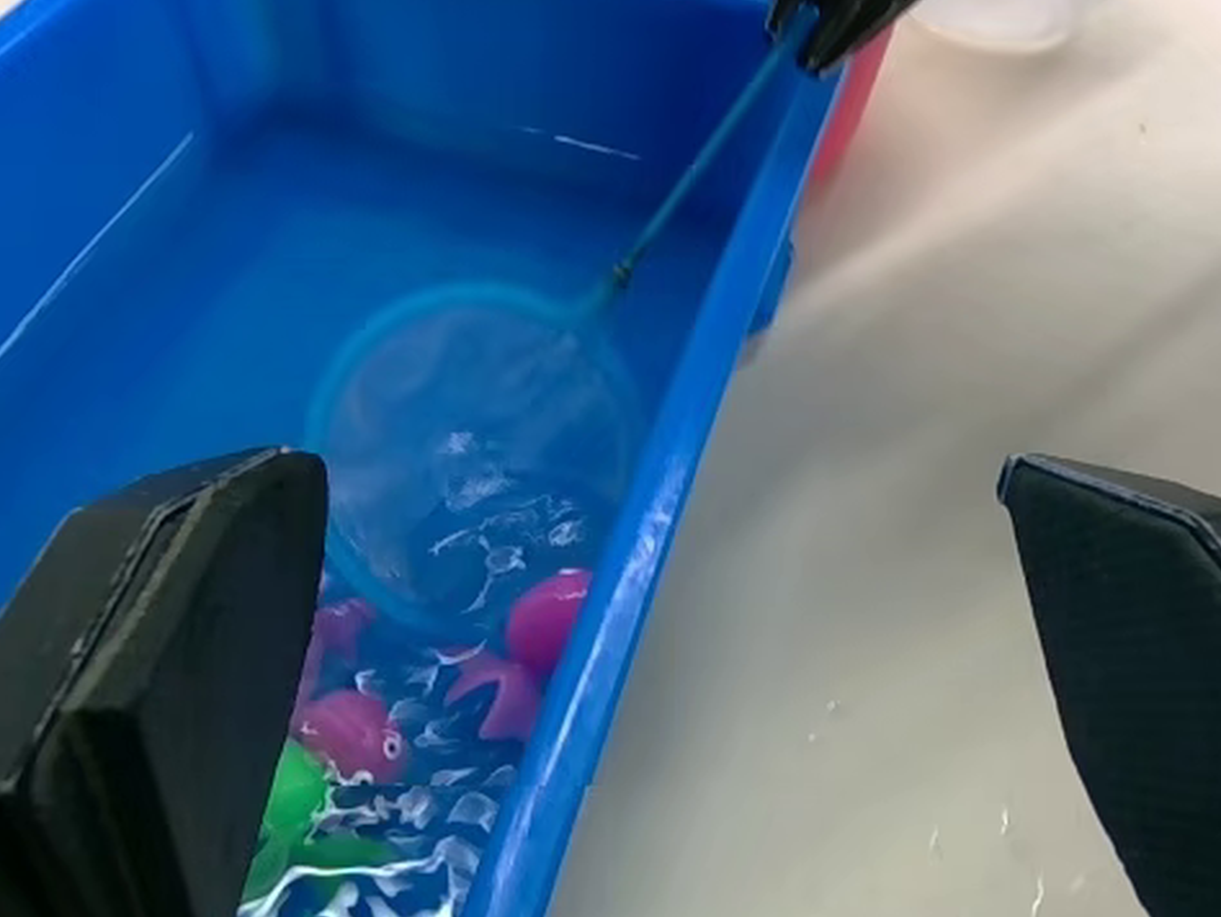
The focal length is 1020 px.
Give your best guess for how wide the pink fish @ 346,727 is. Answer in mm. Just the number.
15
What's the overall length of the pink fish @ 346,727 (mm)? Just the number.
23
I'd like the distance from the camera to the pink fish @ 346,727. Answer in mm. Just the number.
205
